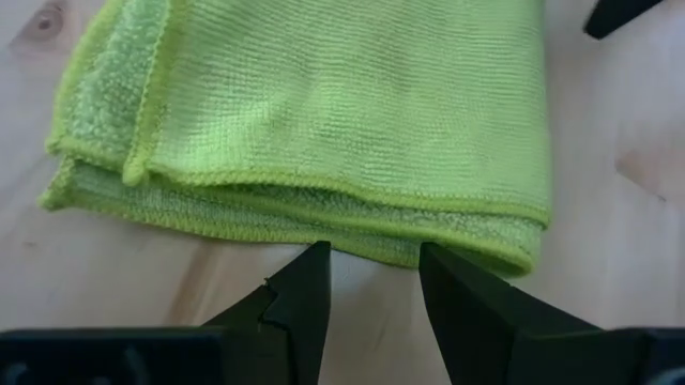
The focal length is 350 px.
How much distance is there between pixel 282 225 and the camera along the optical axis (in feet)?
0.335

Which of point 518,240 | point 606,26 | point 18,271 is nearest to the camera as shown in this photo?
point 18,271

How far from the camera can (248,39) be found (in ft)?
0.312

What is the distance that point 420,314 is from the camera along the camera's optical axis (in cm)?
10.9

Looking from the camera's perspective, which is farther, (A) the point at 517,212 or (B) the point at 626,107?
(B) the point at 626,107

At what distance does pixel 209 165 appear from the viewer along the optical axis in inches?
3.36

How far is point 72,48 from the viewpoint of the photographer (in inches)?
3.72

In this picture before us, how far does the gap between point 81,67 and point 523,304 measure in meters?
0.115

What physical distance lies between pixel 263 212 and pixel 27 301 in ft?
0.192

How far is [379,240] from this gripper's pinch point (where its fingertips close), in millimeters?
6

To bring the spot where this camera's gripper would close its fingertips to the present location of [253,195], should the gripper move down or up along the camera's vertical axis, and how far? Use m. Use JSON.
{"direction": "up", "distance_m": 0.019}

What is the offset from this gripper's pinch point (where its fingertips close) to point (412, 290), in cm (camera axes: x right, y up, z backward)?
(1.1, -1.1, 0.0)

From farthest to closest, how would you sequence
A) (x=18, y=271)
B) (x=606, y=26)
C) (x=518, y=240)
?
(x=606, y=26), (x=518, y=240), (x=18, y=271)

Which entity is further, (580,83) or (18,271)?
(580,83)

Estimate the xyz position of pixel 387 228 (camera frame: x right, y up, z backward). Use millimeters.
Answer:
(12, -9, -101)

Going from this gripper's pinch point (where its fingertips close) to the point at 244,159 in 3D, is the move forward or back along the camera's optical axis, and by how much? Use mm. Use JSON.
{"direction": "back", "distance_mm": 23}

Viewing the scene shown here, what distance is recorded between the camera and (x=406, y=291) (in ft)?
0.357

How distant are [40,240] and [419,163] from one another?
0.329 ft

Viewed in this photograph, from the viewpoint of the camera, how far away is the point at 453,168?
0.104 metres

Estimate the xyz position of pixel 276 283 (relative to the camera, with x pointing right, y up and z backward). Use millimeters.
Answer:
(-15, -19, -75)

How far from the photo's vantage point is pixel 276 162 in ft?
0.292

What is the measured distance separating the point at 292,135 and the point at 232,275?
0.139ft

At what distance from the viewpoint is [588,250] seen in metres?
0.134

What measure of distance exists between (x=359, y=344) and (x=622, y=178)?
0.134 m

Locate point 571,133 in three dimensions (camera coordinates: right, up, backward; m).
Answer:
(0.094, 0.026, -0.143)

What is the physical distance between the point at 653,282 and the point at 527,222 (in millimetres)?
83

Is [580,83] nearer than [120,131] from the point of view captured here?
No
